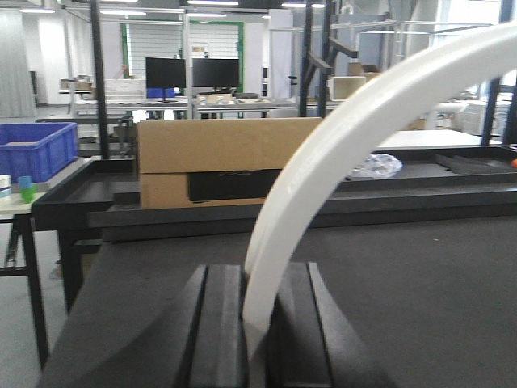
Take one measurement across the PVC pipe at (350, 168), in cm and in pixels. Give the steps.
Physical size ≈ 7.3 cm
Edges: (248, 280), (479, 30)
Apparent size = √((479 − 248)² + (280 − 30)²) = 340 px
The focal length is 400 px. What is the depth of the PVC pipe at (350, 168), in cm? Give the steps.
Distance = focal length × physical size / apparent size = 400 × 7.3 / 340 = 8.6 cm
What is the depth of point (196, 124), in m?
0.940
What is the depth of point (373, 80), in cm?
9.1
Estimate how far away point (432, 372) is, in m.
0.561
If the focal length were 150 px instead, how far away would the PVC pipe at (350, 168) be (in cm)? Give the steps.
Distance = focal length × physical size / apparent size = 150 × 7.3 / 340 = 3.2 cm
